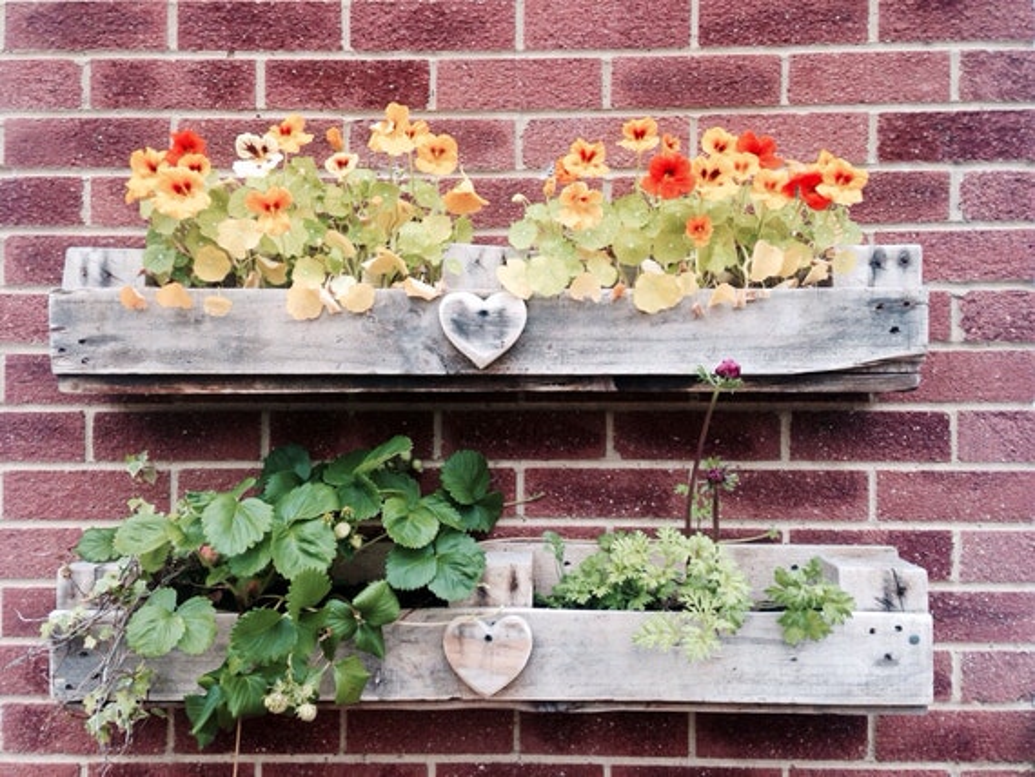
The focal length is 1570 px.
the weathered wooden planter box located at (611,652) distance to camera (m): 1.87
the heart-shaped wood ornament located at (487,650) depth (m): 1.86
the plant stem located at (698,463) ↔ the heart-shaped wood ornament located at (487,650) distance (m): 0.35
estimated depth of the plant stem located at (698,463) (m): 1.94
the red brick located at (781,736) z distance from camera (m): 2.08
the surface at (887,184) to the red brick located at (781,736) dist (m): 0.74
distance the surface at (977,383) to the weathered wooden planter box located at (611,652) (m): 0.63
camera range to the surface at (977,383) (m): 2.08
